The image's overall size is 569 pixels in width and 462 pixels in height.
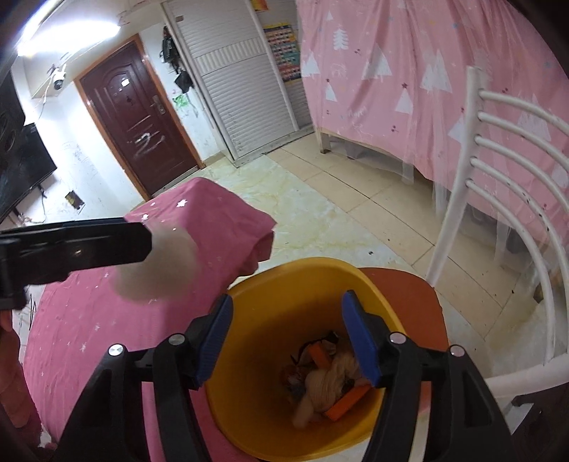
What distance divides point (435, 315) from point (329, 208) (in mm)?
1025

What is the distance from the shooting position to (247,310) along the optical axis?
0.29 metres

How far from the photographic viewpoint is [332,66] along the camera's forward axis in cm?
107.2

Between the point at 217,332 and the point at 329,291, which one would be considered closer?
the point at 217,332

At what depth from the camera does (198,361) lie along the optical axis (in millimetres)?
68

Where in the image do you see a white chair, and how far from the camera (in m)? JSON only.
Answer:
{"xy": [458, 198], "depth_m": 0.266}

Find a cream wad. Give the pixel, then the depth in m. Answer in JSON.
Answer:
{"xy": [331, 380], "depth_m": 0.316}

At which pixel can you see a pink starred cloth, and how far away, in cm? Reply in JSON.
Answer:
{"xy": [106, 320], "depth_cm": 15.4}

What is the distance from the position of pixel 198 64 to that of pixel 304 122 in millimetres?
1307

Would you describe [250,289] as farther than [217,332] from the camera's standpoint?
Yes

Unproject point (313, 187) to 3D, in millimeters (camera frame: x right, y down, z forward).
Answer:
(197, -389, 1506)

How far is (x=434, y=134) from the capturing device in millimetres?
766

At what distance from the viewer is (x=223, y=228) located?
28.9 centimetres

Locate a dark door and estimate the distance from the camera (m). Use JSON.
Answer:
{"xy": [135, 117], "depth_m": 1.761}

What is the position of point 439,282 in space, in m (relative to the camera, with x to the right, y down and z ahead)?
(0.686, 0.180, 0.789)

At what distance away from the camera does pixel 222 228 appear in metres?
0.28

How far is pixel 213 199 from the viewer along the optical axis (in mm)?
289

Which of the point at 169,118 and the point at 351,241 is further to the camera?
the point at 169,118

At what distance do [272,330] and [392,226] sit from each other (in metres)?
0.97

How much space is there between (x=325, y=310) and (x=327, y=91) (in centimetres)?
150.8

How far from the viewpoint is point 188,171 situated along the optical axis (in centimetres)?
247.7

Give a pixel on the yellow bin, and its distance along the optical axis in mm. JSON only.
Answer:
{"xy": [285, 281], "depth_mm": 286}

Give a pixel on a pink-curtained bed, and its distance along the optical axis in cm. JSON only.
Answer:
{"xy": [409, 89], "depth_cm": 76.8}
